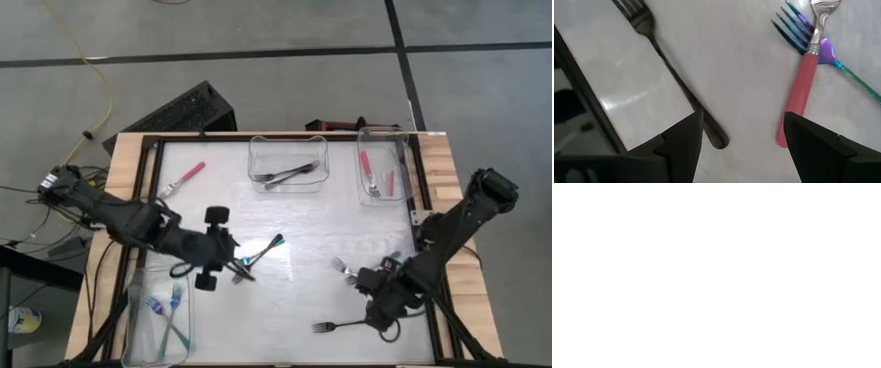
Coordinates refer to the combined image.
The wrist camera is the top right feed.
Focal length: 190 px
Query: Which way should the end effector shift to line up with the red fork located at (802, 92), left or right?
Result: right
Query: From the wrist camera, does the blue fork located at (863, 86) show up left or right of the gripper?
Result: right
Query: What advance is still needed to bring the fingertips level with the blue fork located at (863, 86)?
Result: about 0.068 metres
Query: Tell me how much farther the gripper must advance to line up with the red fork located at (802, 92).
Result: about 0.067 metres
